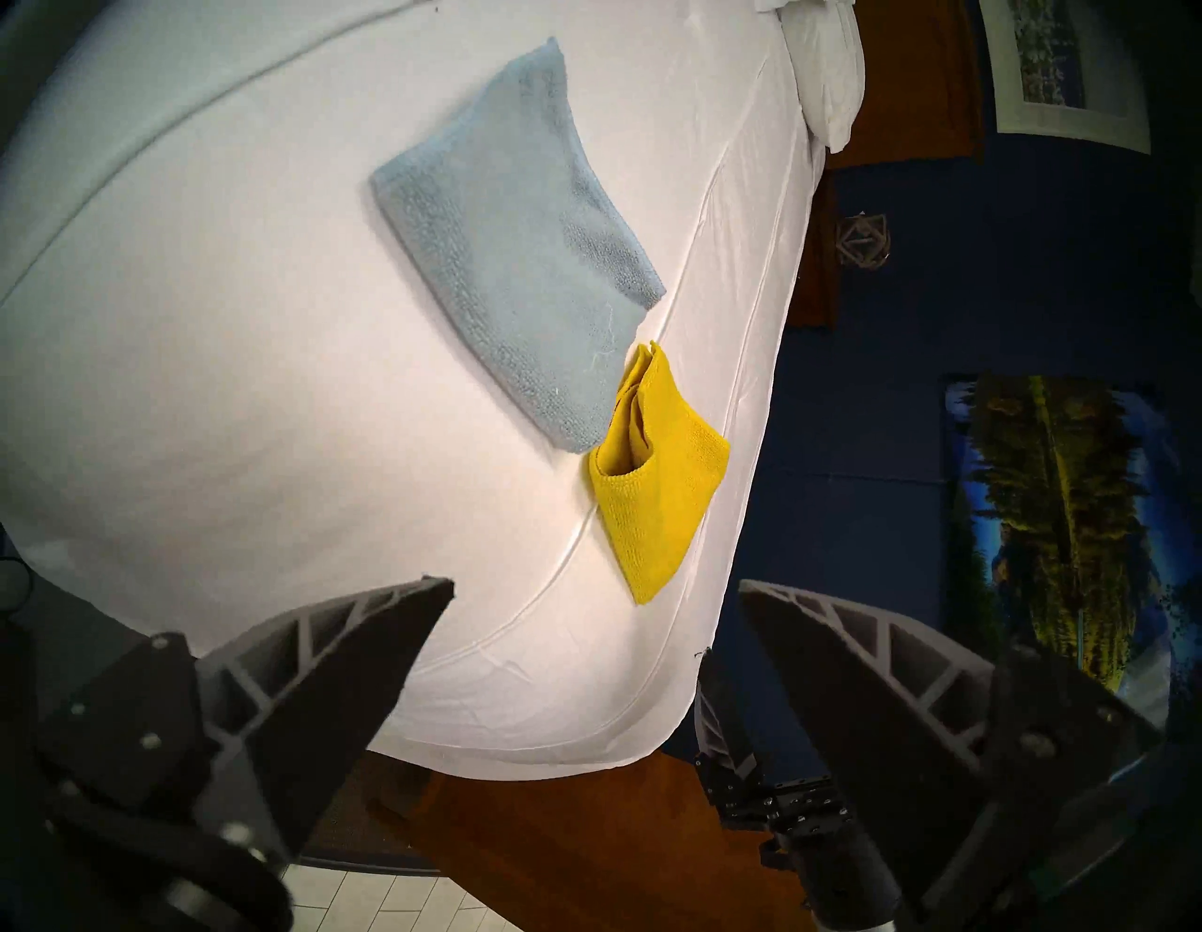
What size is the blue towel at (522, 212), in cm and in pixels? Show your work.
Real size ~ 13.8 cm
Opposite edges: (462, 114), (622, 374)
Size in the image = sqrt((622 - 462)**2 + (374 - 114)**2) = 305 px
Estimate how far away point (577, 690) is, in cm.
30.3
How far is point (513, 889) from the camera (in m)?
0.797
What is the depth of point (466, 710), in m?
0.265
